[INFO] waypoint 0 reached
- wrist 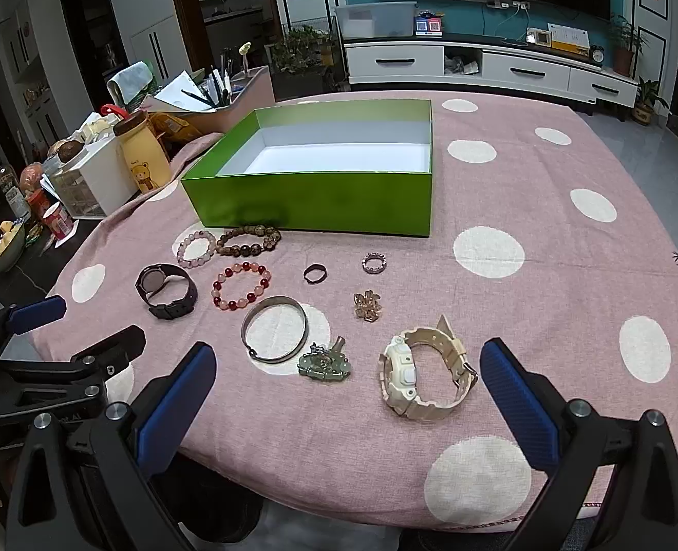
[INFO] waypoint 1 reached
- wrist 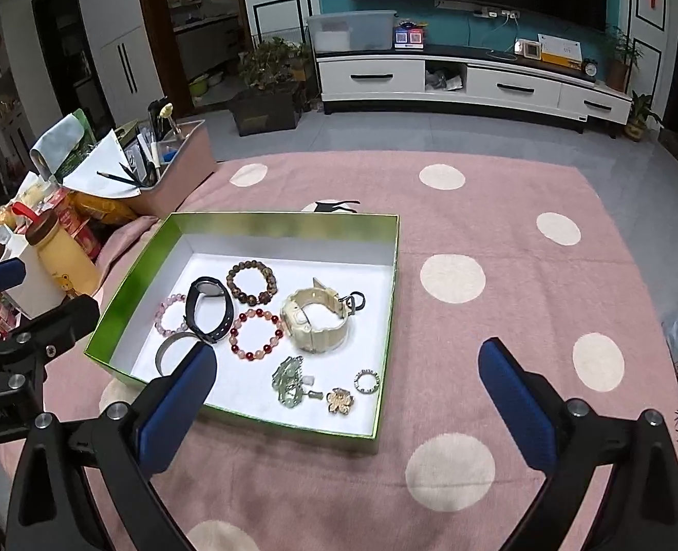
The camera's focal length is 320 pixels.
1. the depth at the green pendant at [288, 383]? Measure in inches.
About 10.5 in.
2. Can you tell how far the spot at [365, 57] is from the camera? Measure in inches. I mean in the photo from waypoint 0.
About 62.3 in.
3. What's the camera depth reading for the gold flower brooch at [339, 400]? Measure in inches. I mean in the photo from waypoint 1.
About 9.8 in.
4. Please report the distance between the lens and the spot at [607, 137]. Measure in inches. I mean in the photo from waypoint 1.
About 55.6 in.
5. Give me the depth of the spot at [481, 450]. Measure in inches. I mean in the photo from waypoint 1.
About 8.3 in.
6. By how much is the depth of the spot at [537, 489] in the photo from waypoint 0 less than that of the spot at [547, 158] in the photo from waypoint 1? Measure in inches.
44.4 in.
